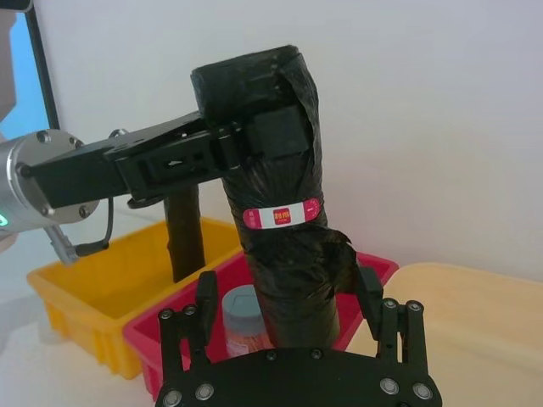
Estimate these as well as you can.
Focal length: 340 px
**What's the distance from my viewpoint to the surface at x=514, y=290?**
Close to 33.5 cm.

**is the camera less than 40 cm away from the red-orange label
Reply YES or NO.**
YES

